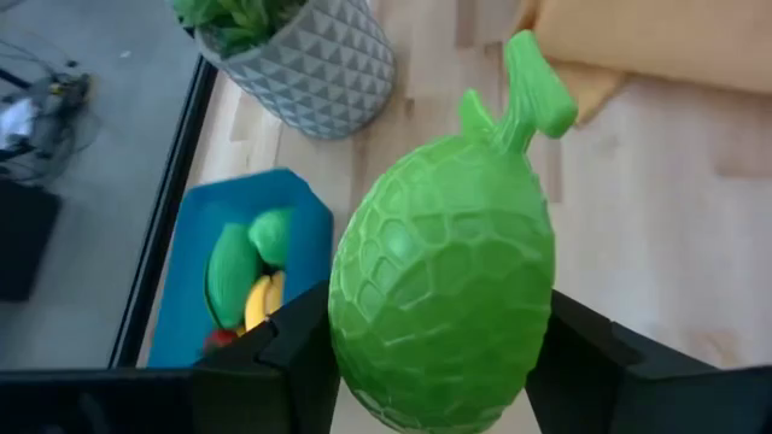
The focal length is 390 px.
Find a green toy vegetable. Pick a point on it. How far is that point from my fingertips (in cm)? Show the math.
Where the fingertips would meet: pixel (425, 289), depth: about 11.0 cm
Green toy vegetable: pixel (443, 265), depth: about 6.6 cm
Ahead = object depth - fingertip depth = 6.6 - 11.0 = -4.4 cm
Right of the fingertips: about -0.1 cm
Down from the fingertips: about -1.1 cm
Distance = sqrt(ahead^2 + right^2 + down^2) = sqrt((-4.4)^2 + (-0.1)^2 + (-1.1)^2) = 4.5 cm
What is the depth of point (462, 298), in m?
0.07
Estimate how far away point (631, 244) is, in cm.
25.2
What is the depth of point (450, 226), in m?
0.07
